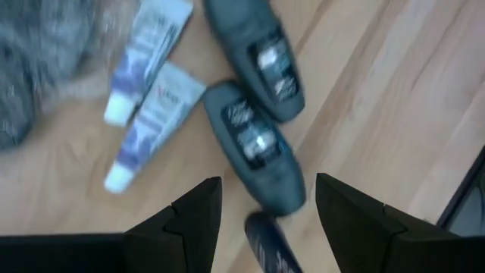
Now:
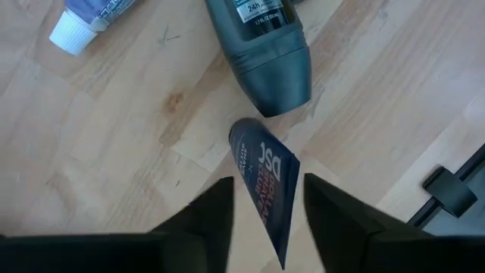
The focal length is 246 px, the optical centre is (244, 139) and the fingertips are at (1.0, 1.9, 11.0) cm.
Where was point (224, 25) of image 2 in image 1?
[236, 160]
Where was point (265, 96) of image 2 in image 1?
[272, 204]
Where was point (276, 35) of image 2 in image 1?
[273, 164]
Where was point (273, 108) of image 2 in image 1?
[280, 211]
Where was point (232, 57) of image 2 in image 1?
[245, 181]
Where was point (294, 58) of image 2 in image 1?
[289, 178]
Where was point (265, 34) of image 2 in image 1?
[266, 164]
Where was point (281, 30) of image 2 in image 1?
[277, 160]
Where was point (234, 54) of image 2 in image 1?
[246, 180]
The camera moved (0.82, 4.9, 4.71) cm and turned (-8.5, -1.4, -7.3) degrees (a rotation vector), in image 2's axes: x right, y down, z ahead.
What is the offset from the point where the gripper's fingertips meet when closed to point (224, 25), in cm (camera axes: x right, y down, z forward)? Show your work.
Match in image 1: (236, 160)
Lens distortion: small
Corrected for the turn = (236, 160) rotated by (8.5, 1.4, 7.3) degrees = (242, 123)
Shift in y = 123 - 25 = 98 px
Pixels from centre = 123 - 139 = -16 px
Depth = (focal length * move down - pixels from centre * move ahead) / shift = (246 * 4.9 - (-16) * 4.71) / 98 = (1205.4 - (-75.36)) / 98 = 1280.76 / 98 = 13.1 cm
Right of the camera = (x - centre x) * depth / focal length = (224 - 244) * 13.1 / 246 = -1.1 cm
Down from the camera = (y - centre y) * depth / focal length = (25 - 139) * 13.1 / 246 = -6.1 cm
From the fingertips = (right, down, depth) - fingertips = (-1.1, -6.1, 13.1) - (1.0, 1.9, 11.0) = (-2.1, -8.0, 2.1) cm
Between the fingers? no
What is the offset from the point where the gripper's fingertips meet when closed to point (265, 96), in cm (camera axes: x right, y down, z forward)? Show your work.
Match in image 1: (272, 204)
Lens distortion: small
Corrected for the turn = (272, 204) rotated by (8.5, 1.4, 7.3) degrees = (271, 170)
Shift in y = 170 - 96 = 74 px
Pixels from centre = 170 - 139 = 31 px
Depth = (focal length * move down - pixels from centre * move ahead) / shift = (246 * 4.9 - 31 * 4.71) / 74 = (1205.4 - 146.01) / 74 = 1059.39 / 74 = 14.3 cm
Right of the camera = (x - centre x) * depth / focal length = (265 - 244) * 14.3 / 246 = 1.2 cm
Down from the camera = (y - centre y) * depth / focal length = (96 - 139) * 14.3 / 246 = -2.5 cm
From the fingertips = (right, down, depth) - fingertips = (1.2, -2.5, 14.3) - (1.0, 1.9, 11.0) = (0.2, -4.4, 3.3) cm
Between the fingers? no
